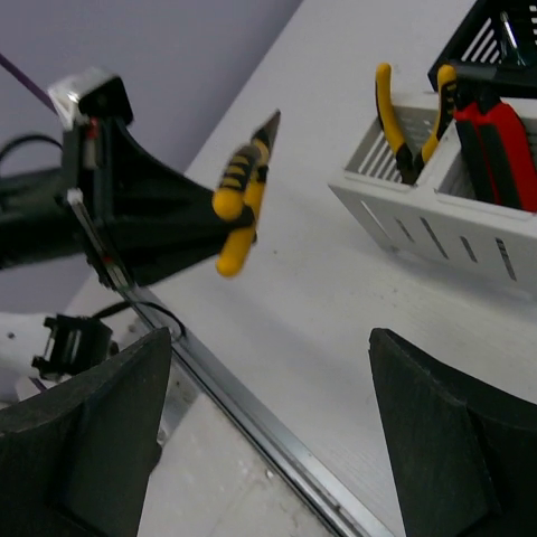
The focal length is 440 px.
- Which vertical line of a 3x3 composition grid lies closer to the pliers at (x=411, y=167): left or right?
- Right.
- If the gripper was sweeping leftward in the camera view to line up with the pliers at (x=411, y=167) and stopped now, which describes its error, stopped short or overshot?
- Overshot.
